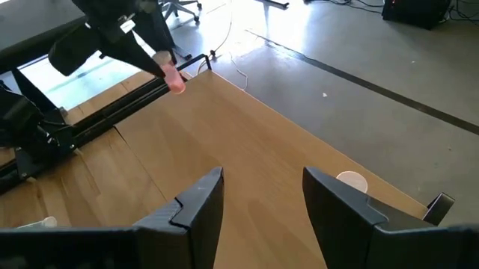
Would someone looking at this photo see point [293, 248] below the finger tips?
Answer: Yes
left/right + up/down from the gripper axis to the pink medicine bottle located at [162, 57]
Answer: Left 13.2 centimetres; up 3.7 centimetres
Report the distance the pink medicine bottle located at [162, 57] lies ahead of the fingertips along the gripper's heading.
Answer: 27.5 centimetres
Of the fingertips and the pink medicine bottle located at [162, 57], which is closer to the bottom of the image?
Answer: The fingertips
